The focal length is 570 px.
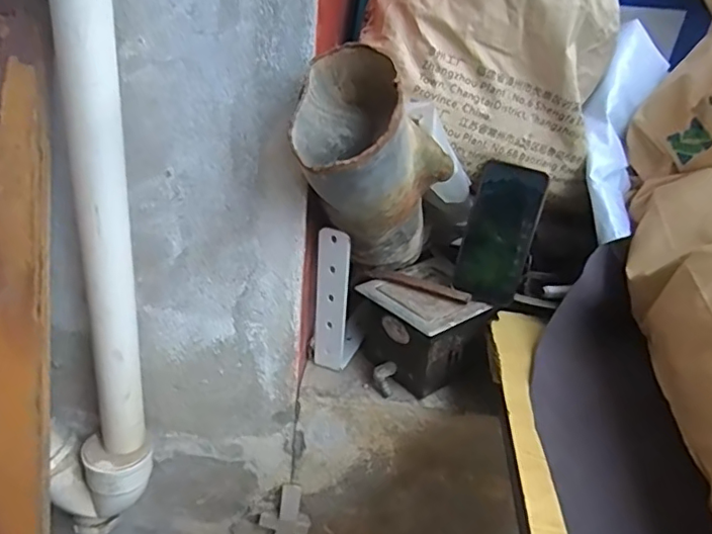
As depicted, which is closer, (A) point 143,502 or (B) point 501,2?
(B) point 501,2

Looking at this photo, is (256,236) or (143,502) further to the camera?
(143,502)

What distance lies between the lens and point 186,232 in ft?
2.02

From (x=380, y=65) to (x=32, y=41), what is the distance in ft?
1.01

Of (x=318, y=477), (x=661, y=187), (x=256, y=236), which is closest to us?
(x=256, y=236)

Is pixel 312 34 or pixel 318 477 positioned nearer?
pixel 312 34

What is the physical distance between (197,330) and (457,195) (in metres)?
0.35

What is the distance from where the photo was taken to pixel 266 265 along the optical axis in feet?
2.05

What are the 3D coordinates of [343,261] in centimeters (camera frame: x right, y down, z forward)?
(-1.5, -0.6, 65.9)

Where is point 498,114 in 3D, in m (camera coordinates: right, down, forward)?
(0.165, -0.177, 0.658)

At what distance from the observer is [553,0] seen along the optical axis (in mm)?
601

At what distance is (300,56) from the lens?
1.720 feet

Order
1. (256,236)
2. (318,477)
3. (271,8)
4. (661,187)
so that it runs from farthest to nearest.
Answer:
(318,477)
(661,187)
(256,236)
(271,8)

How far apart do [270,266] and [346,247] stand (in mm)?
90

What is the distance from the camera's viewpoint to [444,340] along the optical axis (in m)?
0.68

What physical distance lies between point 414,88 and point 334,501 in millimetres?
555

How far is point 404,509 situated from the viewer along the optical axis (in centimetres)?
77.9

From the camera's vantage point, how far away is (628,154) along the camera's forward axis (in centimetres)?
72.8

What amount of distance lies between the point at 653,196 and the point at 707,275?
16.4cm

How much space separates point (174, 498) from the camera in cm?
81.4

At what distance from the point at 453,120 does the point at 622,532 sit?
1.450ft

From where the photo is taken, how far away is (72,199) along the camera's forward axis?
0.55 m

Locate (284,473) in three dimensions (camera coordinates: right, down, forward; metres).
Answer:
(-0.097, 0.280, 0.766)
